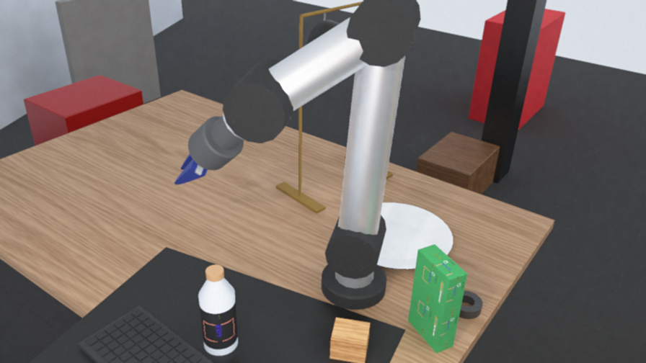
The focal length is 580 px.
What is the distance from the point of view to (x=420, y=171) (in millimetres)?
2830

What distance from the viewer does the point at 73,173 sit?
1571mm

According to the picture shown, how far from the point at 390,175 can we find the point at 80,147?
91.0 cm

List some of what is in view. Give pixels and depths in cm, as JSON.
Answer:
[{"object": "bottle", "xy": [218, 312], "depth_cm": 98.3}, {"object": "block", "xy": [350, 341], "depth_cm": 101.0}, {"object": "box", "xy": [436, 297], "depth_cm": 101.2}]

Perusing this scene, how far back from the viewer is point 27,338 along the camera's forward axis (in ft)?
6.691

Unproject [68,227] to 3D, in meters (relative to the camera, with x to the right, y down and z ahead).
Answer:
(-0.598, 0.109, 1.355)

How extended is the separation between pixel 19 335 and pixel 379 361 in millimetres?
1571

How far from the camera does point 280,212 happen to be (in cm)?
143.3

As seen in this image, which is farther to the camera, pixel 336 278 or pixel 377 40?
pixel 336 278

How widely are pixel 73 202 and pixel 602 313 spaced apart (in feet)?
6.312

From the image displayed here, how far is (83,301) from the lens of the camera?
114.5 centimetres

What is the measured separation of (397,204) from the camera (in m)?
1.440

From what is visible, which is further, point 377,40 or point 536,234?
point 536,234

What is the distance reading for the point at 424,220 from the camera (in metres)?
1.399

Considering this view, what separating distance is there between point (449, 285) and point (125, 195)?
0.894 metres

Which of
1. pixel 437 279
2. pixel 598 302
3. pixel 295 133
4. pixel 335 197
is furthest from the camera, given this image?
pixel 598 302

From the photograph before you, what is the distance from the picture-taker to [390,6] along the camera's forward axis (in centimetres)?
84.2

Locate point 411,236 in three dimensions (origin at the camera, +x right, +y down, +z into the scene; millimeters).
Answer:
(207, 129, 1355)
